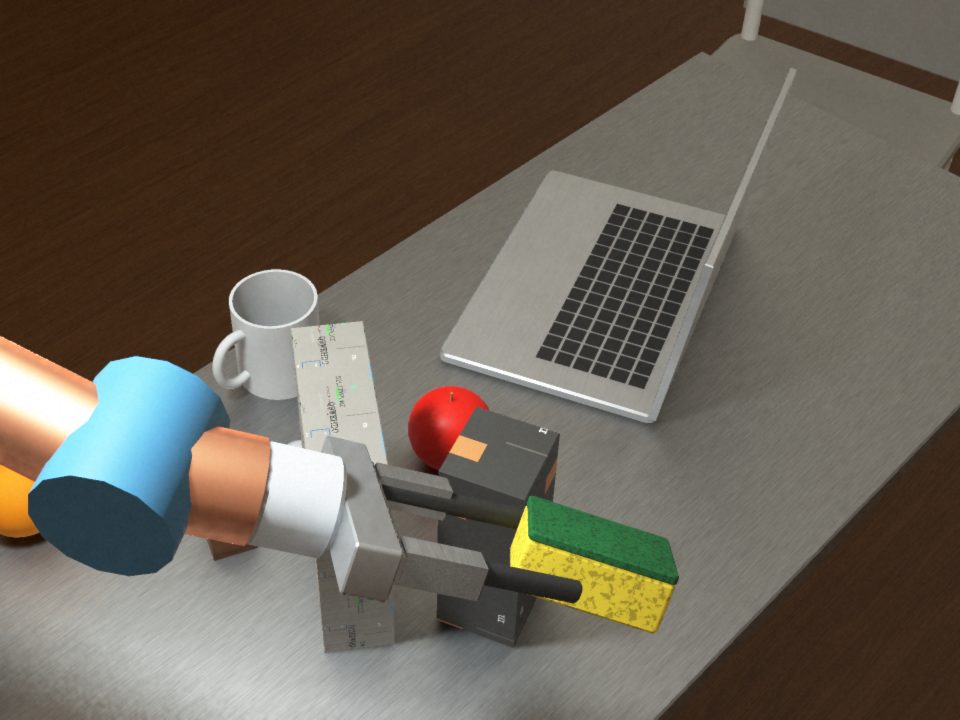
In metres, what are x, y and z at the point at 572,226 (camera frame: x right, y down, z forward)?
(0.101, -0.145, 1.499)

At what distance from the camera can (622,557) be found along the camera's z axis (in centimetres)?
82.6

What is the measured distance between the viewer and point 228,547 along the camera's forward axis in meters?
1.18

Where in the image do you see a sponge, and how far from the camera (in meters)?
[600, 561], 0.823 meters

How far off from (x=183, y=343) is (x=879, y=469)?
1.50 metres

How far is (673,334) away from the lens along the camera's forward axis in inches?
54.39

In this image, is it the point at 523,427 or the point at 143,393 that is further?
the point at 523,427

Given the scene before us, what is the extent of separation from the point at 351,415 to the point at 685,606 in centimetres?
34.7

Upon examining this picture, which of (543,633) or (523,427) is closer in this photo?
(523,427)

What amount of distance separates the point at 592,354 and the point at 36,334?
144.5cm

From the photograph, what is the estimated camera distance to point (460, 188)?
281.9 cm

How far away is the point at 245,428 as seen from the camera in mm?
1291

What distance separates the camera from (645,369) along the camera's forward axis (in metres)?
1.34

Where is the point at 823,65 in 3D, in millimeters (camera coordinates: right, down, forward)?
(584, -500, 2342)

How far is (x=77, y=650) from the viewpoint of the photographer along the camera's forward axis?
111.4cm

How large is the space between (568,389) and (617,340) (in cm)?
8.6

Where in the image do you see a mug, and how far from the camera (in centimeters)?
(266,344), 126.7 centimeters

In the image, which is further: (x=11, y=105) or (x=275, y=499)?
(x=11, y=105)

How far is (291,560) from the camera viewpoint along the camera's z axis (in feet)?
3.88
